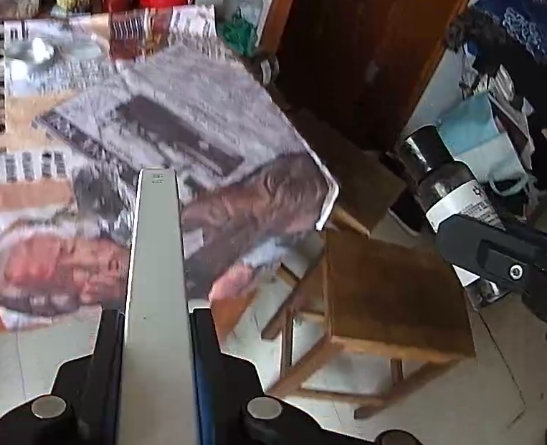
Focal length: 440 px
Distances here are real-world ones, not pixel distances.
Euclidean distance the point at (376, 102) to the point at (134, 25)	1.5 metres
farther of the point at (506, 21) and the point at (376, 102)	the point at (376, 102)
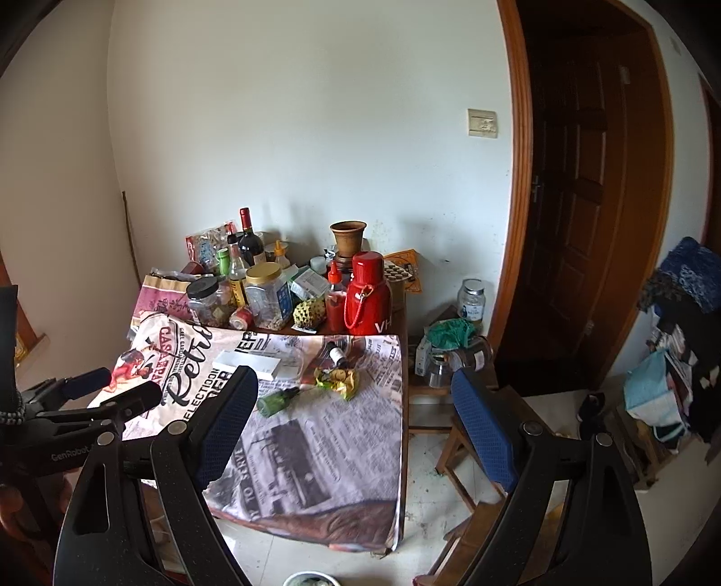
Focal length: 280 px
Euclidean distance the point at (506, 246) to the point at (341, 169)	0.6 metres
farther of the point at (506, 246) and the point at (319, 342)	the point at (506, 246)
